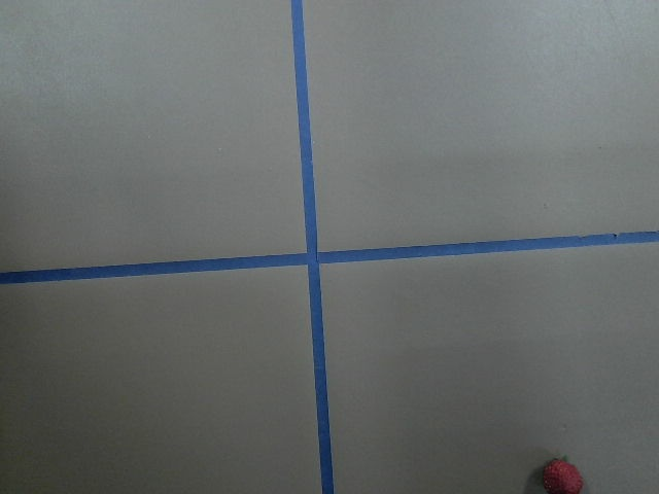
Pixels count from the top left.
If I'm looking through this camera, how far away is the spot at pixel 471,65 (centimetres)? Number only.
42.4
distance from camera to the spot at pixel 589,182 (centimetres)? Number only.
42.2
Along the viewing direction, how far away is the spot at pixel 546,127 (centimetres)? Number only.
42.3
